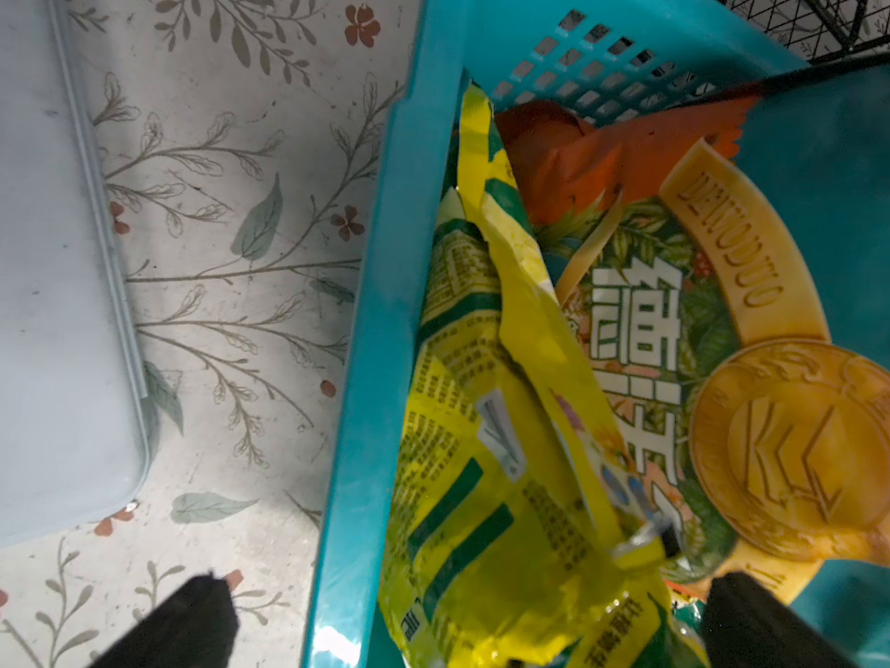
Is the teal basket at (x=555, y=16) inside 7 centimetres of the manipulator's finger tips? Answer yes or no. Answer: no
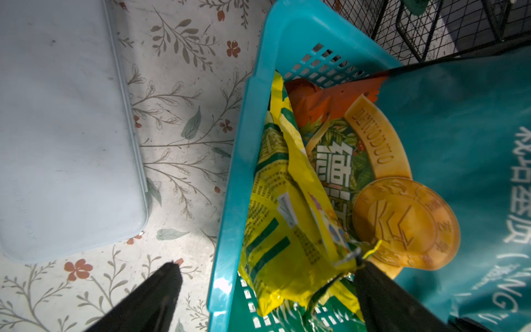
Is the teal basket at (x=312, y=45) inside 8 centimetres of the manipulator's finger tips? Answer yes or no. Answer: no
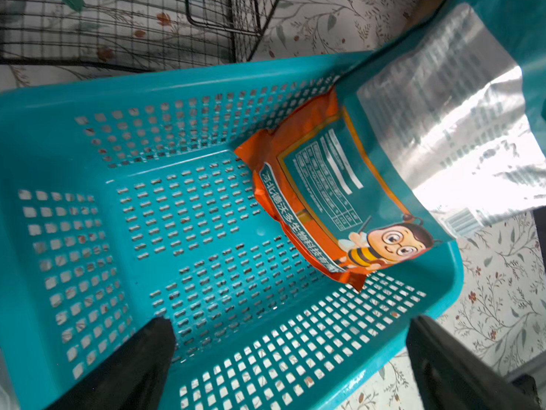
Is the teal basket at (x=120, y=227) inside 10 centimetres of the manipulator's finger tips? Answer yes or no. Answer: no
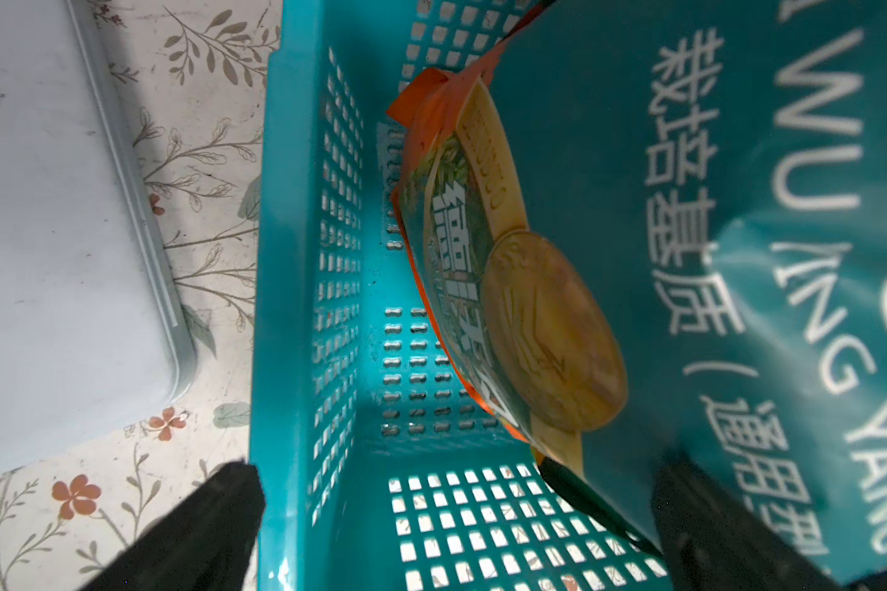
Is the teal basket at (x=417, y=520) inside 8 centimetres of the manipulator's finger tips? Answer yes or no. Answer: no
